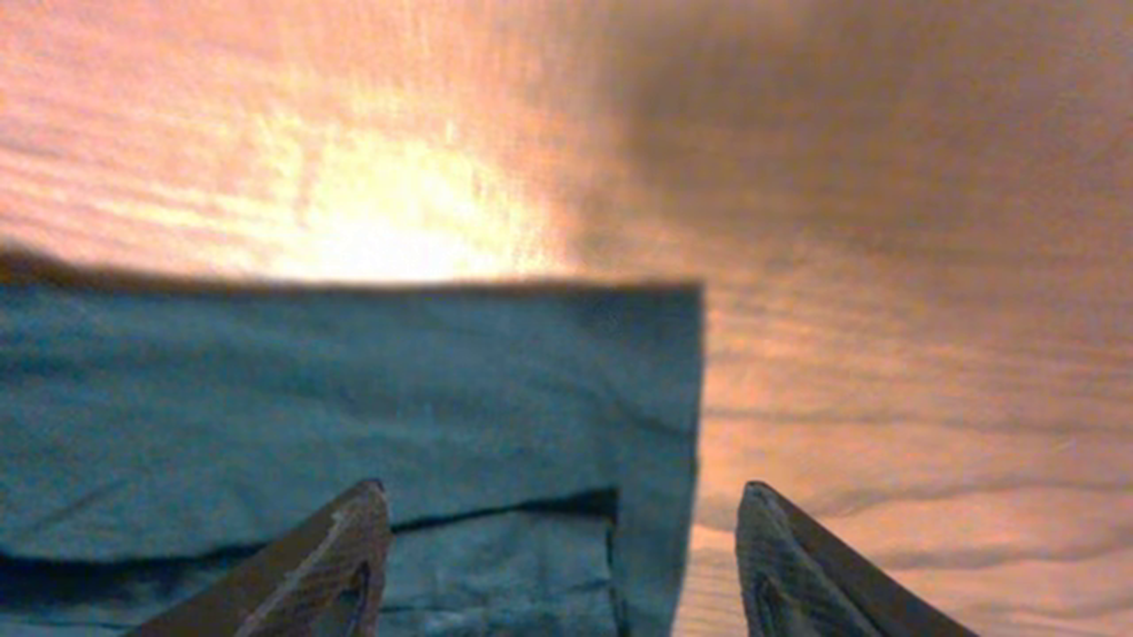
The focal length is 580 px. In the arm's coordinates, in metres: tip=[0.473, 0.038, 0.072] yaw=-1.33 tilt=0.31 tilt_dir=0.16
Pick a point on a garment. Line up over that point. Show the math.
Garment: at (206, 406)
Where the gripper would land: (555, 396)
Error right in the image ≈ -0.108 m
Error up in the image ≈ -0.004 m
Image right, in the arm's axes = (cos(yaw), sin(yaw)) = (cos(-1.33), sin(-1.33)) = (0.238, -0.971)
Image up, in the arm's axes = (-sin(yaw), cos(yaw)) = (0.971, 0.238)
Move = error right · image right + error up · image up = -0.108 · (0.238, -0.971) + (-0.004) · (0.971, 0.238) = (-0.030, 0.104) m
New position = tip + move = (0.473, 0.038) + (-0.030, 0.104) = (0.443, 0.142) m
Distance to move = √((-0.030)² + 0.104²) = 0.108 m
Lined up before moving (within 0.02 m)? 0.108 ≥ 0.02, so no
